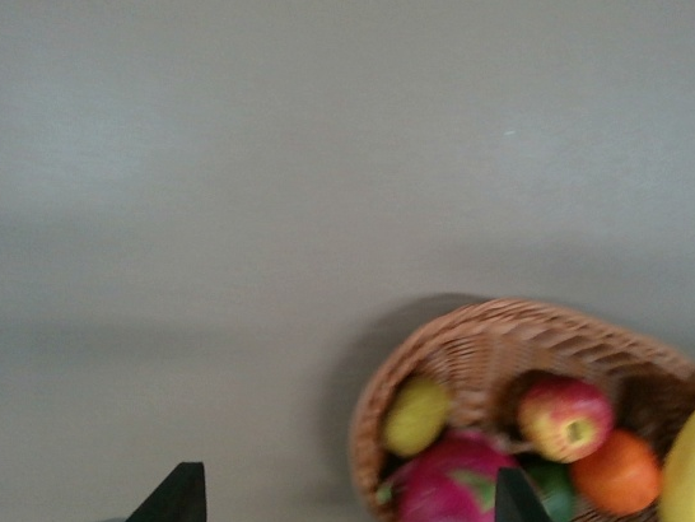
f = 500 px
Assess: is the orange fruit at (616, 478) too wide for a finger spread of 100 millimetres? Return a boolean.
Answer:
False
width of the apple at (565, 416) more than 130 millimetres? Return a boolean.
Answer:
False
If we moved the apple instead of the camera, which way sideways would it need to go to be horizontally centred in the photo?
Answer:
Left.
